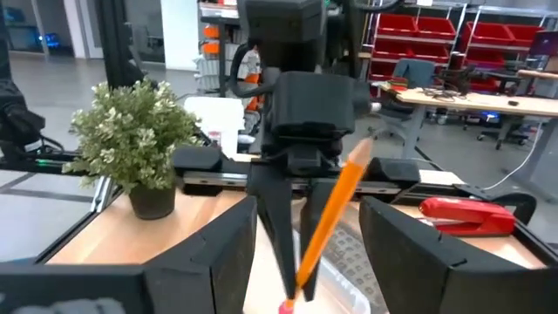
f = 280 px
Prompt: how much do we translate the arm in the plane perpendicular to the gripper's axis to target the pencil
Roughly is fine.
Response: 0.02 metres right, then 0.01 metres up

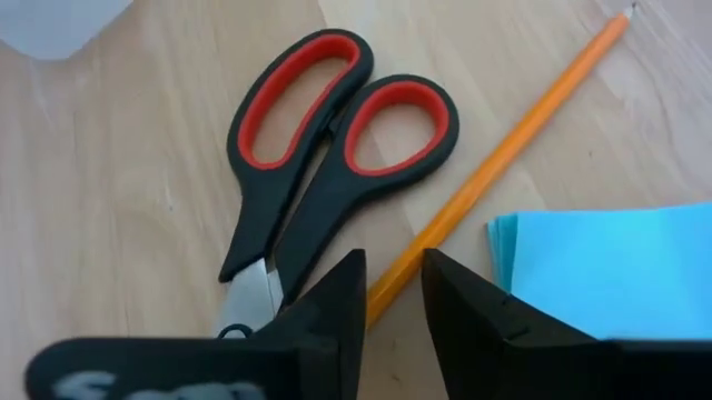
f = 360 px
Prompt: how much do we translate the arm in the plane perpendicular to the gripper's axis to target the red-handled scissors
Roughly is fine.
Response: 0.01 metres left, then 0.02 metres up

